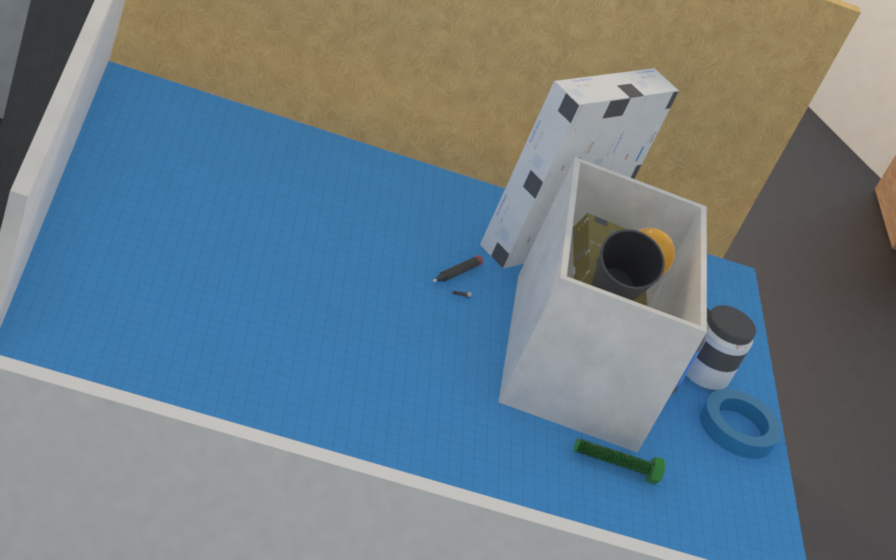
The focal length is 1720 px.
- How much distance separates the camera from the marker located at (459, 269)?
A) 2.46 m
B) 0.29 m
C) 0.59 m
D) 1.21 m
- A)
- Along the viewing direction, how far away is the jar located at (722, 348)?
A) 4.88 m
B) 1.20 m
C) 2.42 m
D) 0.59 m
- C)
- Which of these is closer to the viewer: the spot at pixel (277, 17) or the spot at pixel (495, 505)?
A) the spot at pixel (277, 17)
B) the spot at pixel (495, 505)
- B)
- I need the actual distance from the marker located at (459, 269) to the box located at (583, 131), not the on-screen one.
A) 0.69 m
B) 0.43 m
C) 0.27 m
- C)
